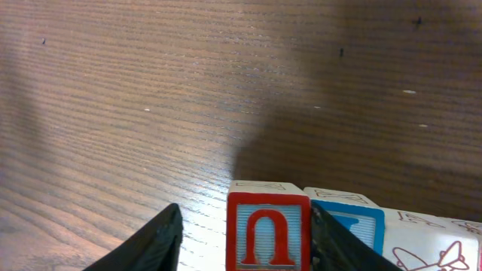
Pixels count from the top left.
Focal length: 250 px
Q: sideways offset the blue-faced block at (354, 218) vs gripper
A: 4.5cm to the right
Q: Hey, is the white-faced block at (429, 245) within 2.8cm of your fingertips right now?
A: no
